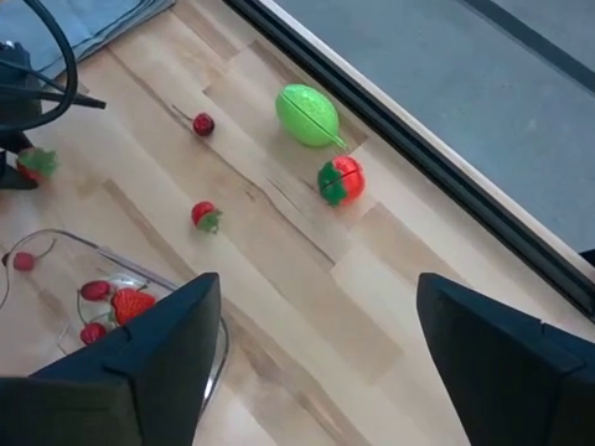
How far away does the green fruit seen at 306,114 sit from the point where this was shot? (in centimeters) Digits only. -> 37.8
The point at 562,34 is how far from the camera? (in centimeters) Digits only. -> 147.6
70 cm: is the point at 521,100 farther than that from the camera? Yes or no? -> Yes.
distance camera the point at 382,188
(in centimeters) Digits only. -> 40.1
